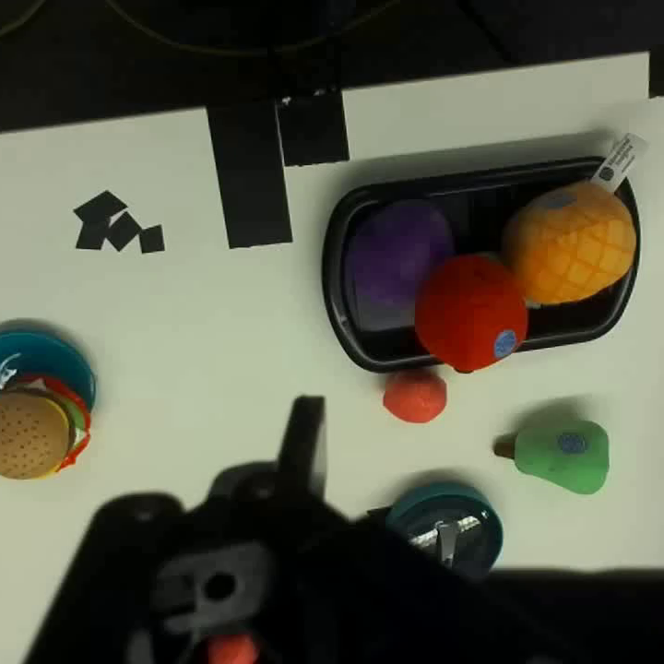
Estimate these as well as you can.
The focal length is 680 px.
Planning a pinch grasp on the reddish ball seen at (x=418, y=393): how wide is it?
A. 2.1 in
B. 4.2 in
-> A
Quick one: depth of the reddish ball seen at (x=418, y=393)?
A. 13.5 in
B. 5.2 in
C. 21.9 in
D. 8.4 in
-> C
